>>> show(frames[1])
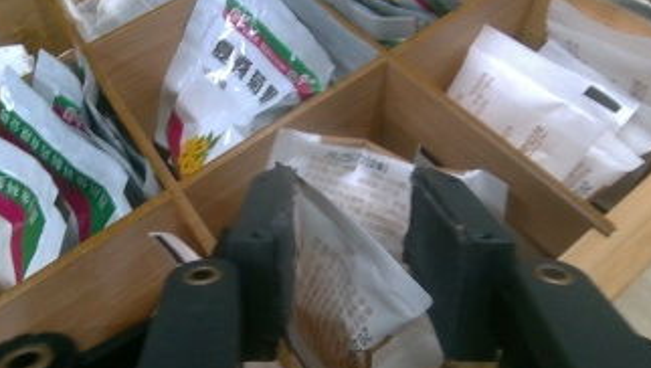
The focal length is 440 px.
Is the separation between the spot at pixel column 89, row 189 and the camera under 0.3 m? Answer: yes
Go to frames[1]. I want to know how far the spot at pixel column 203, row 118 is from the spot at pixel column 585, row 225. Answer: 0.119 m
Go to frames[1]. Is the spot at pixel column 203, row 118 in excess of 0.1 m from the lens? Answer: yes
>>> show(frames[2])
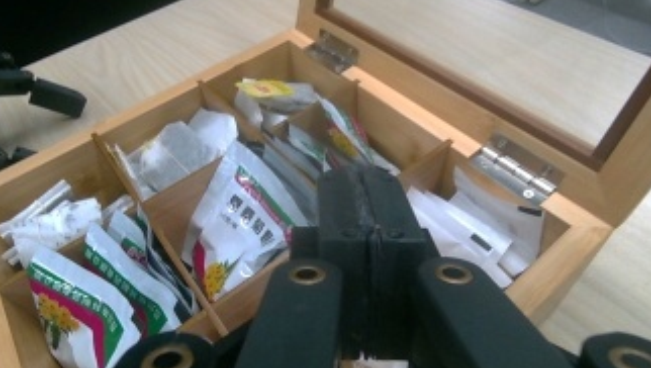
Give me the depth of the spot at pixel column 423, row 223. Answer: 0.212 m
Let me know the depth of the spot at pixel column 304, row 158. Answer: 0.219 m
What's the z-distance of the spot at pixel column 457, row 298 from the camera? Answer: 0.067 m
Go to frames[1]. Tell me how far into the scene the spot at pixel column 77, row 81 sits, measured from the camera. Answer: 0.128 m
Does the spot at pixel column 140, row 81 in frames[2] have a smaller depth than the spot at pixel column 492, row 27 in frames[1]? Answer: no
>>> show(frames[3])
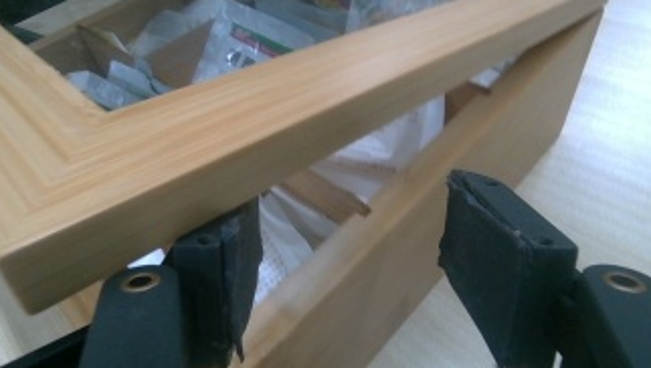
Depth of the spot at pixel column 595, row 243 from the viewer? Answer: 0.200 m
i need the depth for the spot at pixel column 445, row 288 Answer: 0.193 m
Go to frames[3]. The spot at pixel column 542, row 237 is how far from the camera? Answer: 0.072 m
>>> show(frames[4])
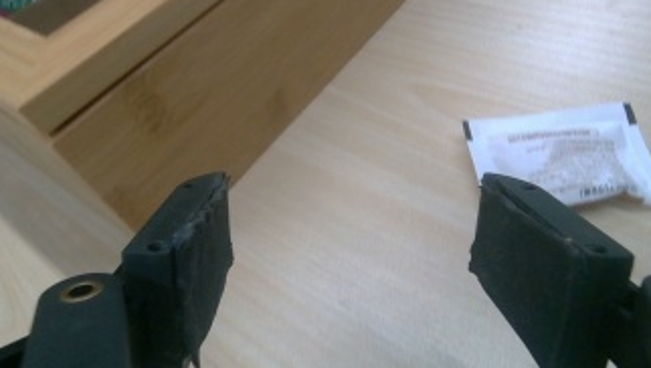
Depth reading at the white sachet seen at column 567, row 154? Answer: 0.173 m
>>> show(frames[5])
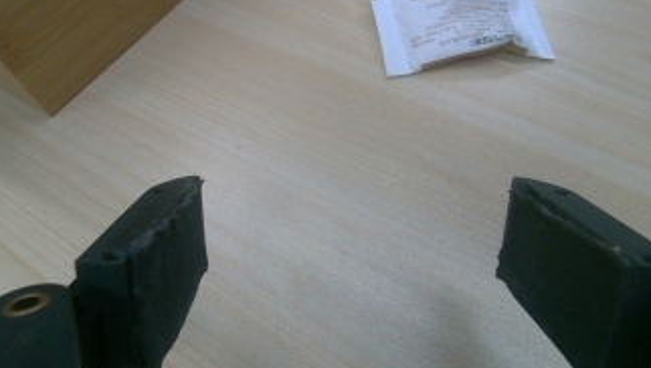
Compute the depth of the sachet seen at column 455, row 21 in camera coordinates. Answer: 0.171 m
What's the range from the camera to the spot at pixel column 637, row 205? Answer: 0.142 m
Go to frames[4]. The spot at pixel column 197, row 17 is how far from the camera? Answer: 0.147 m
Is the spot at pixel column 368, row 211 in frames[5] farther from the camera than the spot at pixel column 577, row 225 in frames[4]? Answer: yes
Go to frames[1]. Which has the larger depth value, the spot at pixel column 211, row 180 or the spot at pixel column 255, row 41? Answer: the spot at pixel column 255, row 41
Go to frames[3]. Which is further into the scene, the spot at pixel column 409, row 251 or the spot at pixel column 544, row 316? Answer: the spot at pixel column 409, row 251
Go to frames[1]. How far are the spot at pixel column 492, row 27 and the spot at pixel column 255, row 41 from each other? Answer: 0.080 m
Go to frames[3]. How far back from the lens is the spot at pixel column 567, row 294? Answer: 0.072 m
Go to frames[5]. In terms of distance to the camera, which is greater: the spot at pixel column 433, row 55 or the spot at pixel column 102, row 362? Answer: the spot at pixel column 433, row 55
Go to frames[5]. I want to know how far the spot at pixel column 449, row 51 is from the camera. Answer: 0.167 m
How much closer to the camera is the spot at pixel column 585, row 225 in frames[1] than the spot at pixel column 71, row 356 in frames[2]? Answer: 0.090 m
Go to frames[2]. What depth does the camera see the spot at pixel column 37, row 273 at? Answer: 0.188 m
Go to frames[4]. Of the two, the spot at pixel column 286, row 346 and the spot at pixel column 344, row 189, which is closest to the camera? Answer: the spot at pixel column 286, row 346
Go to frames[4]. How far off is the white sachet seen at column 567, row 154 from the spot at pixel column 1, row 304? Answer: 0.239 m
